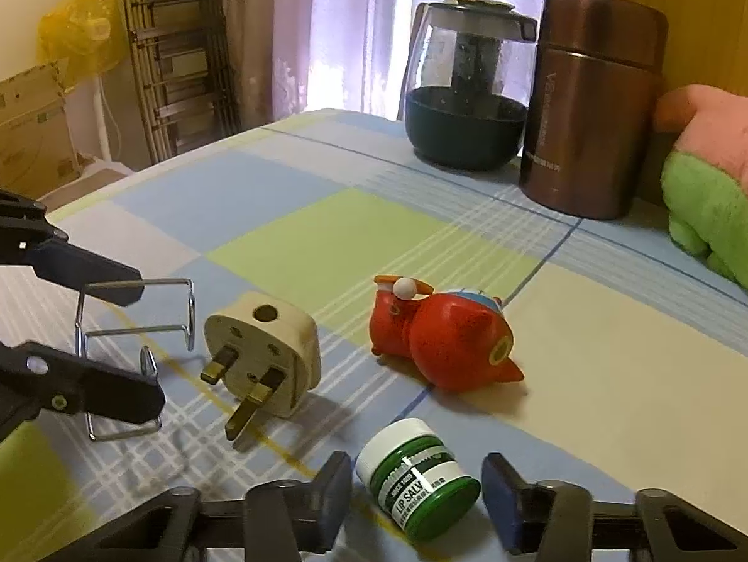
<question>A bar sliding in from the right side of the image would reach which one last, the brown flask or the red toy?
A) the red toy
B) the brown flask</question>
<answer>A</answer>
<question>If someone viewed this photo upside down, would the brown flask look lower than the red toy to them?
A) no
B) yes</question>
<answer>B</answer>
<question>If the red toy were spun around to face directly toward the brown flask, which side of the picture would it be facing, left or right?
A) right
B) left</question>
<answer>A</answer>
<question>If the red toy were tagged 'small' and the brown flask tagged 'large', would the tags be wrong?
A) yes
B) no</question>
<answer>B</answer>
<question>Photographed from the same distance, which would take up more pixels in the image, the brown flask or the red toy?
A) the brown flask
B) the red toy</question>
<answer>A</answer>
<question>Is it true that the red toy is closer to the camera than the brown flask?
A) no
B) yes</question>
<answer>B</answer>
